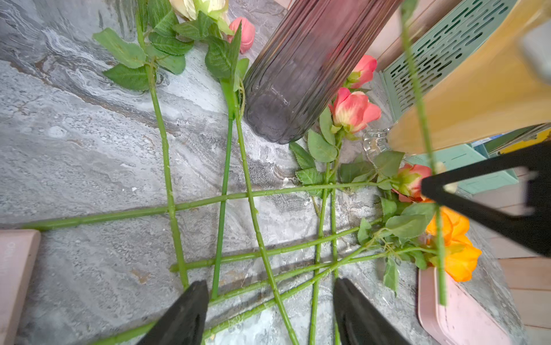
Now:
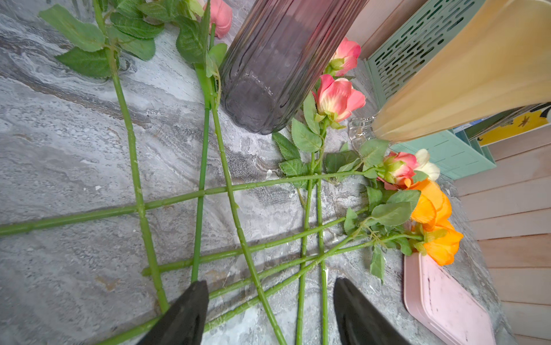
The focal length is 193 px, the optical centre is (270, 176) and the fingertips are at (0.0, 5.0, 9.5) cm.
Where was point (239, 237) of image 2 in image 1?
[258, 241]
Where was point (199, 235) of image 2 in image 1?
[221, 236]
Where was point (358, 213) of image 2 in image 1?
[372, 223]
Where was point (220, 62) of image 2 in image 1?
[243, 77]
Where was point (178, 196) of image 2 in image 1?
[203, 199]
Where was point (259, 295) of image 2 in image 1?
[275, 297]
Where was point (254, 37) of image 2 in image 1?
[277, 54]
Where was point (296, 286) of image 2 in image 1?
[309, 292]
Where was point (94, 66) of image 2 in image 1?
[134, 80]
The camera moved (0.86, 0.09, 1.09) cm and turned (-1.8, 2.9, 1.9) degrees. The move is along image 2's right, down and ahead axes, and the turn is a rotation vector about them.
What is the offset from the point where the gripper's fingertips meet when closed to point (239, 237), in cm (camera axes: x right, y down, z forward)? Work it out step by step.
Same point in image 1: (258, 241)
Lens distortion: small
Without the rotation = (258, 241) rotated by (1.8, -2.9, -1.9) degrees = (250, 235)
Shift in x = 250 − 239 = 11 px
Pixels from centre = 250 − 270 = -20 px
Depth = (focal length × move right − pixels from centre × move ahead) ÷ shift = (193 × 0.86 − (-20) × 1.09) ÷ 11 = (165.98 − (-21.8)) ÷ 11 = 187.78 ÷ 11 = 17.1 cm
Right of the camera ≈ -2.8 cm
Down from the camera ≈ 5.1 cm
From the fingertips = (right, down, depth) − fingertips = (-2.8, 5.1, 17.1) − (0.0, 5.0, 9.5) = (-2.8, 0.1, 7.6) cm
Would closing now pinch that exact spot? no
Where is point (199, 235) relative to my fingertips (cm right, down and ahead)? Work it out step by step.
Same point in image 1: (221, 236)
Lens distortion: small
Without the rotation = (221, 236) rotated by (1.8, -2.9, -1.9) degrees = (213, 232)
Shift in x = 213 − 199 = 14 px
Pixels from centre = 213 − 270 = -57 px
Depth = (focal length × move right − pixels from centre × move ahead) ÷ shift = (193 × 0.86 − (-57) × 1.09) ÷ 14 = (165.98 − (-62.13)) ÷ 14 = 228.11 ÷ 14 = 16.3 cm
Right of the camera ≈ -6.0 cm
Down from the camera ≈ 4.6 cm
From the fingertips = (right, down, depth) − fingertips = (-6.0, 4.6, 16.3) − (0.0, 5.0, 9.5) = (-6.0, -0.4, 6.8) cm
Would closing now pinch that exact spot? no
